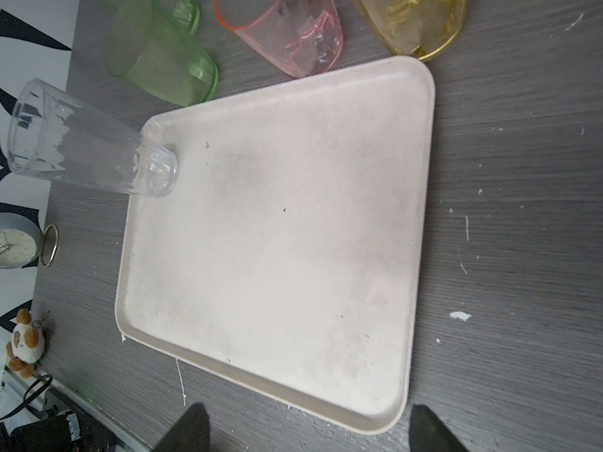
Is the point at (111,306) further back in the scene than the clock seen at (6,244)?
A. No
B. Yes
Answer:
A. No
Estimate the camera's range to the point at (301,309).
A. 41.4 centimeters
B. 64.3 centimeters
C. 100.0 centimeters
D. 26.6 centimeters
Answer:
D. 26.6 centimeters
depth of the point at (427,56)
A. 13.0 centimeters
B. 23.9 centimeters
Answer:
B. 23.9 centimeters
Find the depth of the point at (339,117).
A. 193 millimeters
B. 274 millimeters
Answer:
B. 274 millimeters
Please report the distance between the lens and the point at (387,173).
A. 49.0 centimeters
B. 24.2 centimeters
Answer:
B. 24.2 centimeters
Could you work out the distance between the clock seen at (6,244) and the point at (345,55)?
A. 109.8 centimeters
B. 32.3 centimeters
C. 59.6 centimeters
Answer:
C. 59.6 centimeters
